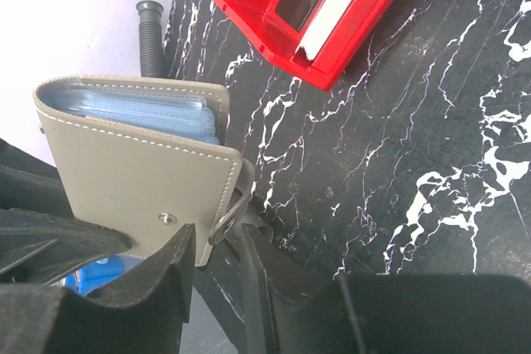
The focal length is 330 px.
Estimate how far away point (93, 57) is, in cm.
68.0
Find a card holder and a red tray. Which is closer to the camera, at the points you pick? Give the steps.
Card holder: at (152, 173), depth ≈ 13.4 cm
Red tray: at (294, 28), depth ≈ 39.2 cm
Comparison: 13.4 < 39.2
Closer: card holder
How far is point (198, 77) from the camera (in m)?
0.571
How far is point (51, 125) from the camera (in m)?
0.122
